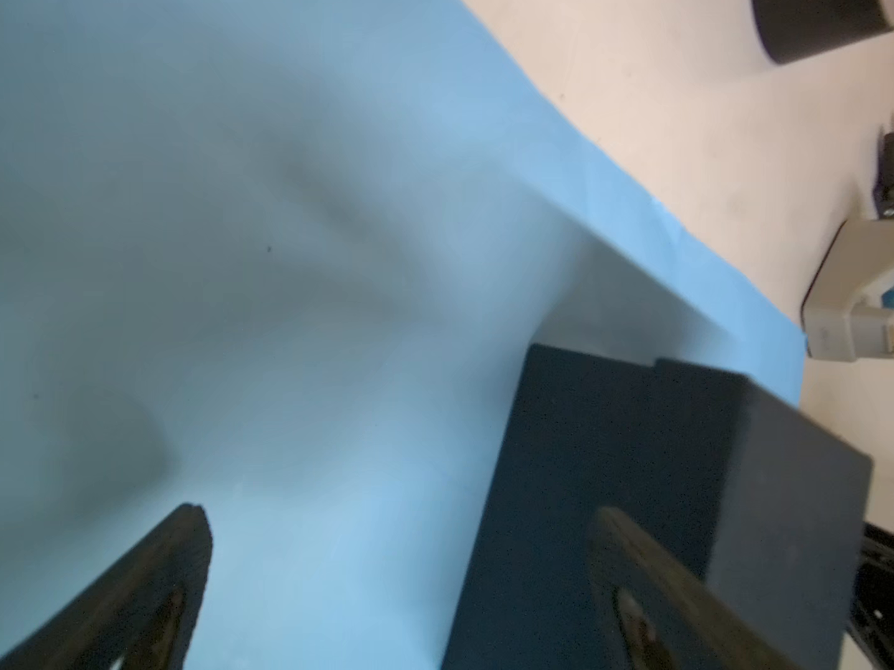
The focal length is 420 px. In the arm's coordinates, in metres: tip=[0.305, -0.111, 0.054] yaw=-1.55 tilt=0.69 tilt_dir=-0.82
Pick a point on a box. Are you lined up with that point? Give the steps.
Box: pixel (612, 472)
Where the gripper would land, going straight down: (327, 467)
Error right in the image ≈ 0.075 m
Error up in the image ≈ -0.002 m
Image right, in the arm's axes = (cos(yaw), sin(yaw)) = (cos(-1.55), sin(-1.55)) = (0.021, -1.000)
Image up, in the arm's axes = (-sin(yaw), cos(yaw)) = (1.000, 0.021)
Move = error right × image right + error up × image up = 0.075 × (0.021, -1.000) + (-0.002) × (1.000, 0.021) = (0.000, -0.075) m
Goal = tip + move = (0.305, -0.111) + (0.000, -0.075) = (0.305, -0.186) m
Length of the move = √(0.000² + (-0.075)²) = 0.075 m
Lined up (within 0.02 m)? 0.075 ≥ 0.02, so no
